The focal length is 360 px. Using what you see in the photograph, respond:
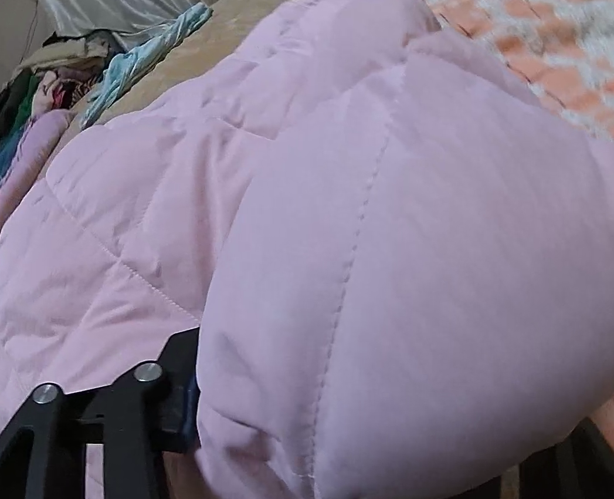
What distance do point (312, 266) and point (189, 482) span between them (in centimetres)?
6.0

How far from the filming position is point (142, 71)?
31.92 inches

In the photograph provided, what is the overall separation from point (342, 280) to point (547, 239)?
0.120 feet

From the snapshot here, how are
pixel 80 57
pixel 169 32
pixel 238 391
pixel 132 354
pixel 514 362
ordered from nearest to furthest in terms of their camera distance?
pixel 514 362, pixel 238 391, pixel 132 354, pixel 169 32, pixel 80 57

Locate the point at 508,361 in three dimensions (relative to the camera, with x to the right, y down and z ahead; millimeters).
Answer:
(30, 18, 46)

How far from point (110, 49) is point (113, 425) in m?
2.532

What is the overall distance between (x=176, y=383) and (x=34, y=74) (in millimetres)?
2318

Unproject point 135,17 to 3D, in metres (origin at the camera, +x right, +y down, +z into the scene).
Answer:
(-1.192, -1.566, 1.894)

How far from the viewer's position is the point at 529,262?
0.050 metres

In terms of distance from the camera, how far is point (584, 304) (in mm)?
44

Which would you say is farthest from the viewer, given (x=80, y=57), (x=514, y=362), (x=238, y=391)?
(x=80, y=57)

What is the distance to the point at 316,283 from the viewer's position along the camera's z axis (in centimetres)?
6.4

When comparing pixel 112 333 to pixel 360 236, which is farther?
pixel 112 333

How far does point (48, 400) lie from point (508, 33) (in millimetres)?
313

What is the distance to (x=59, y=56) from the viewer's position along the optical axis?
1.538 metres

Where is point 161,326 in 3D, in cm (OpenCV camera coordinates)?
(-5.4, 3.0, 12.5)

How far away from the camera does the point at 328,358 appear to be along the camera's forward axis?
0.193 ft

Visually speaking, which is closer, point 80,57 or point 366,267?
point 366,267

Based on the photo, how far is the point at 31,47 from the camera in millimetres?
1746

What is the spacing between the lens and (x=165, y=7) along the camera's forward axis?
74.95 inches

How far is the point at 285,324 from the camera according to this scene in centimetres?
6.4

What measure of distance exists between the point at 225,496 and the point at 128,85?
3.257 ft
